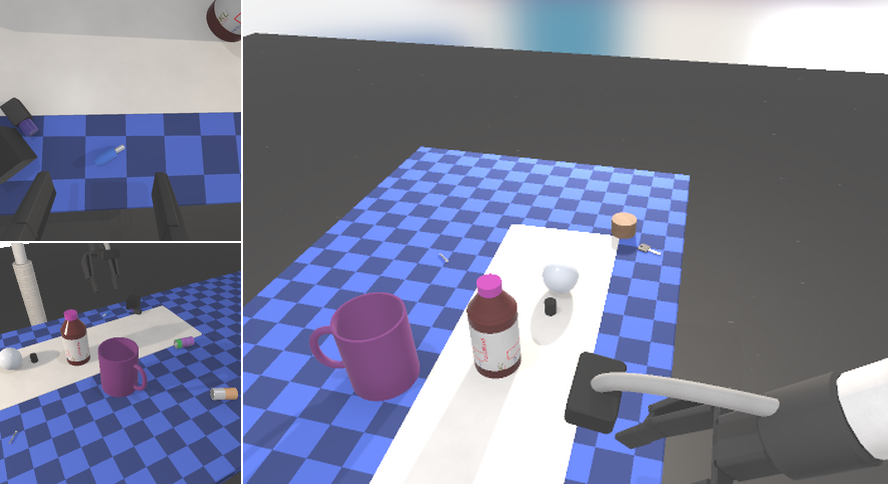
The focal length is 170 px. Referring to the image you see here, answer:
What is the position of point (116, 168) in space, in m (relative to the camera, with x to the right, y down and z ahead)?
(-0.005, 0.053, 0.180)

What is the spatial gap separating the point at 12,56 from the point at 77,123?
0.341 ft

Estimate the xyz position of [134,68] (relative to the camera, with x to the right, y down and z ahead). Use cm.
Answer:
(1.7, -6.2, 19.7)

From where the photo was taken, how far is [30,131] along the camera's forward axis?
15.9 centimetres

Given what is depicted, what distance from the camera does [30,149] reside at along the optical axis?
0.166m

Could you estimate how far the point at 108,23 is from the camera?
7.88 inches

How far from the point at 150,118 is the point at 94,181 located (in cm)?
9.4

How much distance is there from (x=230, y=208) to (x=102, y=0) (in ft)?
4.316

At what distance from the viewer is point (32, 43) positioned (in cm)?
18.4

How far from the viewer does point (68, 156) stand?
0.174 m

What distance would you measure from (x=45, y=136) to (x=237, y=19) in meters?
0.247

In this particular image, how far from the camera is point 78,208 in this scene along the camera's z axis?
16.9 centimetres

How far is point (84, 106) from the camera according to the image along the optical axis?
18.3 centimetres

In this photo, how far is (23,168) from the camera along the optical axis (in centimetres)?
16.7

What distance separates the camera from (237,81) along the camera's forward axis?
0.214 m

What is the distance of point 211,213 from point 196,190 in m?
1.092

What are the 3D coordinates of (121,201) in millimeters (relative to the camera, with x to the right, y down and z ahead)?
(1, 86, 176)
